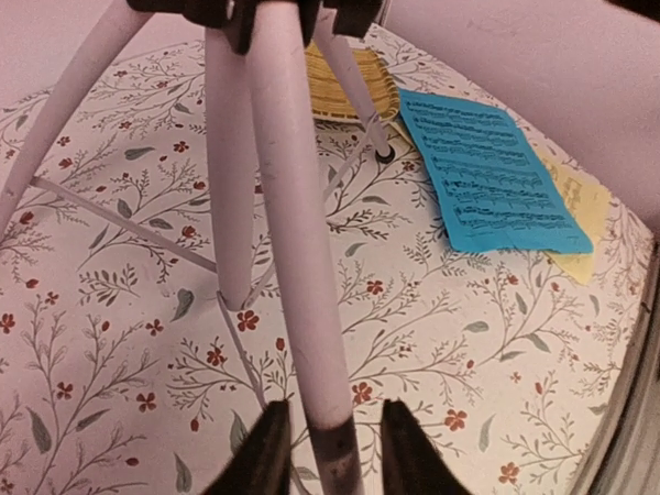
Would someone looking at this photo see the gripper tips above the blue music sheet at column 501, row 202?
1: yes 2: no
2

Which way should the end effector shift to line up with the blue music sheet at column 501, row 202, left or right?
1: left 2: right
2

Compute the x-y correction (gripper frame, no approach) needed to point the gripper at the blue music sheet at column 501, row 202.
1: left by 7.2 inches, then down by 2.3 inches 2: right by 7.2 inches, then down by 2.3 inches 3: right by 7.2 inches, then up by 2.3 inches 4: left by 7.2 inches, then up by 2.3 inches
2

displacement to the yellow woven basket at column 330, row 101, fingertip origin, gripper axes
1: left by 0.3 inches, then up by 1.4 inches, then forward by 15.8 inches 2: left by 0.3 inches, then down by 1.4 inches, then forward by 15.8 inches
1

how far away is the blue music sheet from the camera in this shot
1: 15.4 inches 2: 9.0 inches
1

